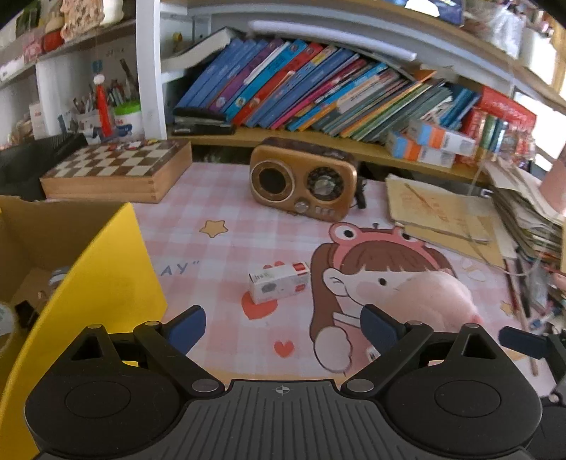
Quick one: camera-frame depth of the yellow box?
13.7cm.
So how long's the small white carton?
5.7cm.
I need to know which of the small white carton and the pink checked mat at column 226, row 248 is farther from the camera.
The pink checked mat.
